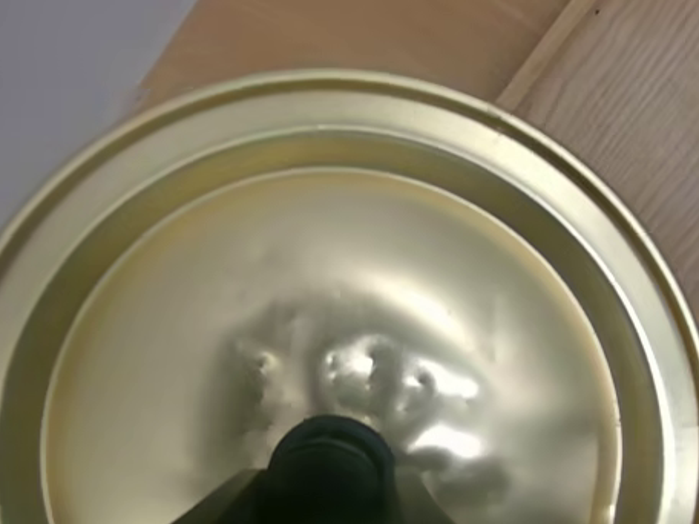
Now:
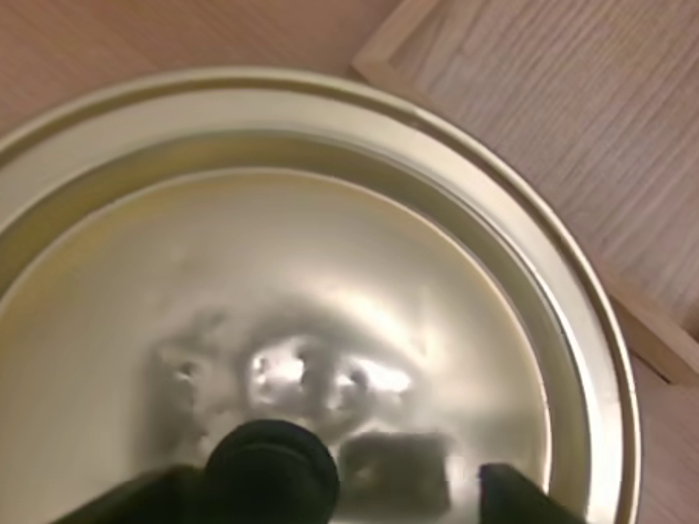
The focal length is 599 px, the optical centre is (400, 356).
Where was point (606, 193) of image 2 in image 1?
[674, 226]
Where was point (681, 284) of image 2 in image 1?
out of view
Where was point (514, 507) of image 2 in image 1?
on the gripper
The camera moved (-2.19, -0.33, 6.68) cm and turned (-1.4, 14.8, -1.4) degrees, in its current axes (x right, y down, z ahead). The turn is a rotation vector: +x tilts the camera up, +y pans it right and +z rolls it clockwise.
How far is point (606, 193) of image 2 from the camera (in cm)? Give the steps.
Match in image 1: (674, 226)
Lens distortion: small
With the camera's turn undone = (674, 226) rotated by (1.4, -14.8, 1.4) degrees = (507, 226)
Disparity in x = 507 - 606 = -99 px
Pixels from centre = 507 - 400 = 107 px
Depth = (focal length × move right - pixels from centre × move ahead) / disparity = (599 × (-2.19) - 107 × 6.68) / (-99) = (-1311.81 - 714.76) / (-99) = -2026.57 / (-99) = 20.5 cm
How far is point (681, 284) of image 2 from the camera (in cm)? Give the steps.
Match in image 1: out of view, so can't triangulate
Depth by eye ≈ 21.7 cm
